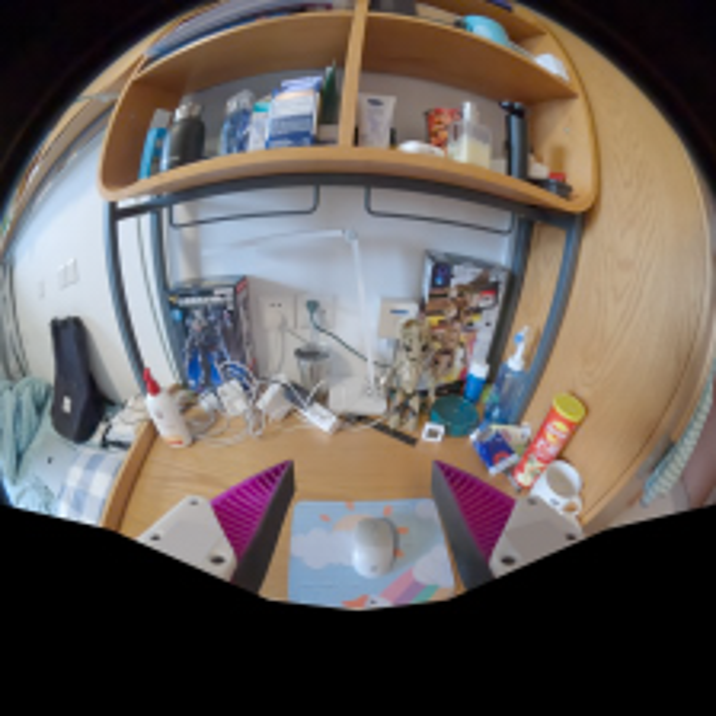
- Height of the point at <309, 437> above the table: 0mm.
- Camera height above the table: 471mm.
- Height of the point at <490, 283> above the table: 325mm.
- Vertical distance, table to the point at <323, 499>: 0mm.
